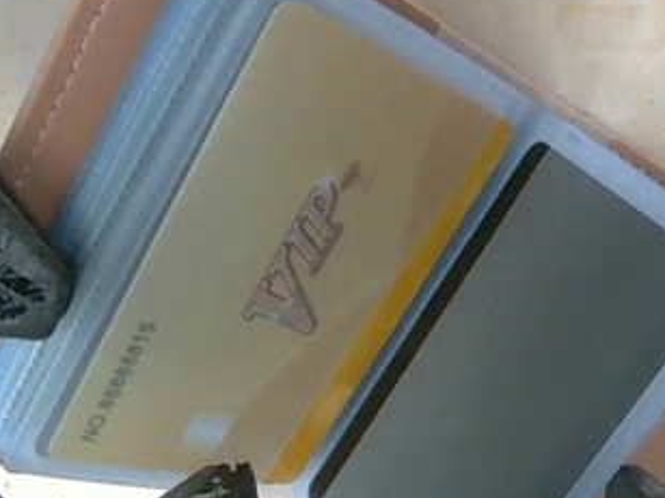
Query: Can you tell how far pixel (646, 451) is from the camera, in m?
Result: around 0.175 m
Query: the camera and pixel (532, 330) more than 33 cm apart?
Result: no
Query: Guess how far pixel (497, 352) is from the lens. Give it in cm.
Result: around 16.1 cm
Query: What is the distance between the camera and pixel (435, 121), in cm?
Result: around 16.4 cm
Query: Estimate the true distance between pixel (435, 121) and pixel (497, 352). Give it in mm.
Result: around 41 mm
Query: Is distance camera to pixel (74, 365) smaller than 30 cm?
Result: yes
